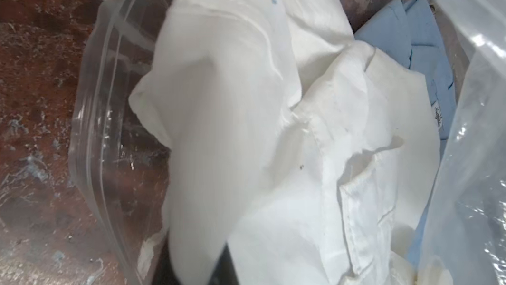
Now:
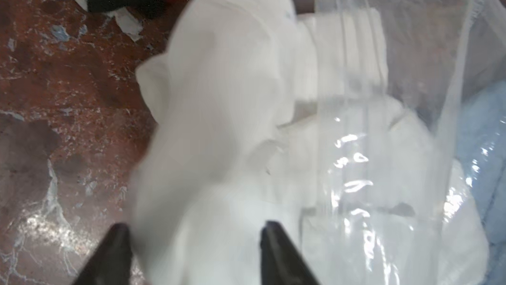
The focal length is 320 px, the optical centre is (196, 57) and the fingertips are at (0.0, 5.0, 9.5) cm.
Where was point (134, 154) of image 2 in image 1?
[25, 81]
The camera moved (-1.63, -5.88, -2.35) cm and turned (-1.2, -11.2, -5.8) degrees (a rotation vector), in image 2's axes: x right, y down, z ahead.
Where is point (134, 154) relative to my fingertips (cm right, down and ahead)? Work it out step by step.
Match in image 1: (25, 81)
Lens distortion: small
Without the rotation = (25, 81) rotated by (1.2, 11.2, 5.8) degrees = (98, 60)
Shift in y = 60 − 154 = -94 px
Pixels from centre = 60 − 57 = 3 px
Depth = (focal length × move down − pixels from centre × move ahead) / shift = (320 × (-5.88) − 3 × (-2.35)) / (-94) = (-1881.6 − (-7.05)) / (-94) = -1874.55 / (-94) = 19.9 cm
Right of the camera ≈ -3.9 cm
Down from the camera ≈ 5.7 cm
From the fingertips = (right, down, depth) − fingertips = (-3.9, 5.7, 19.9) − (0.0, 5.0, 9.5) = (-3.9, 0.7, 10.4) cm
Between the fingers? no
